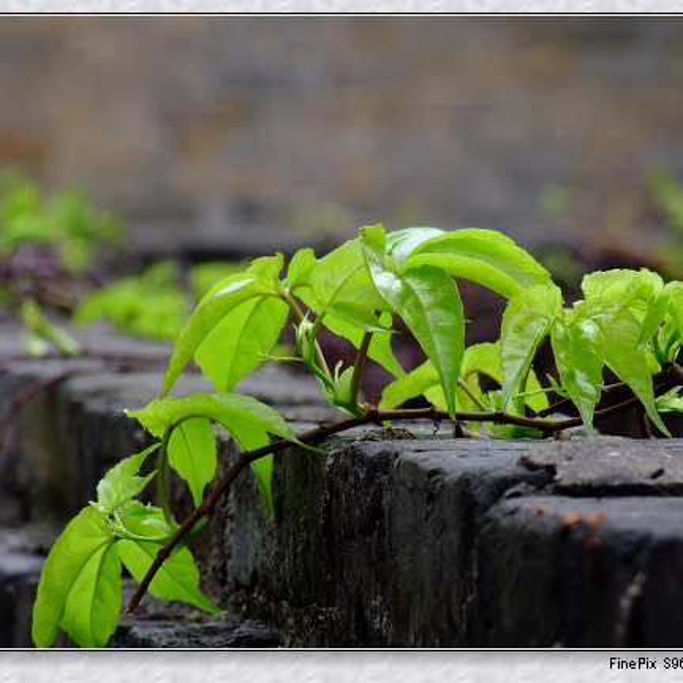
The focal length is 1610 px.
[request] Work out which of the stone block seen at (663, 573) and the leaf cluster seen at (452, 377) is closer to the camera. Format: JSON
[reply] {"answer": "stone block"}
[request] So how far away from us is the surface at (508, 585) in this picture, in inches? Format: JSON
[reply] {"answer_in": 26.9}
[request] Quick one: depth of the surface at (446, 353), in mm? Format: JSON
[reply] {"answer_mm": 742}
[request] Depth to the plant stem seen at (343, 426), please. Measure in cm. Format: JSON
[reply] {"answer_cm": 81.7}
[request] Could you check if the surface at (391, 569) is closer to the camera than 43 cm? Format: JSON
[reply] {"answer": false}
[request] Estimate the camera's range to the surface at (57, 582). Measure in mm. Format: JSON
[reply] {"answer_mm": 822}
